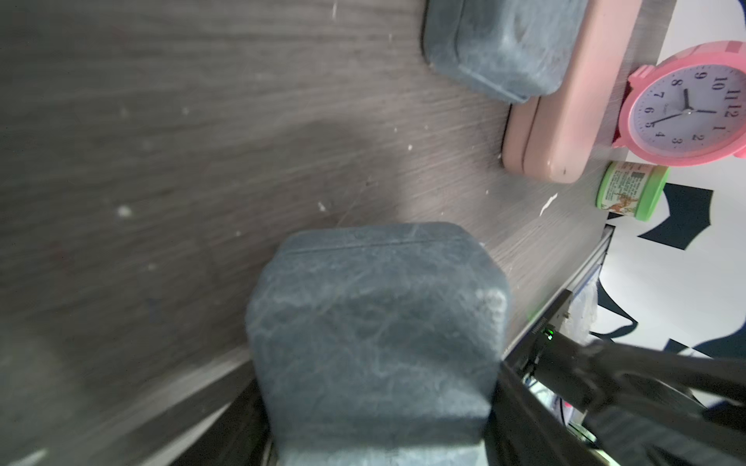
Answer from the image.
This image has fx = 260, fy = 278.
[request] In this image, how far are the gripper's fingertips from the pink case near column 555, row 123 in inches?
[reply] 5 inches
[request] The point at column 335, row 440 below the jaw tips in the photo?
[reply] yep
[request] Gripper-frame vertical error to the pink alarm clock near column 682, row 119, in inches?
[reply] up by 2 inches
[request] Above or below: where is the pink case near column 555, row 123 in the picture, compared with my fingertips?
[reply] above
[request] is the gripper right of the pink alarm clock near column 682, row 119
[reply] nope
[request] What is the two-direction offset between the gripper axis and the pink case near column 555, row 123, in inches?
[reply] right by 4 inches, then up by 3 inches
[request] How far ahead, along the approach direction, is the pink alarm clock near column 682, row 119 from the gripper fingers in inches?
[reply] 9 inches
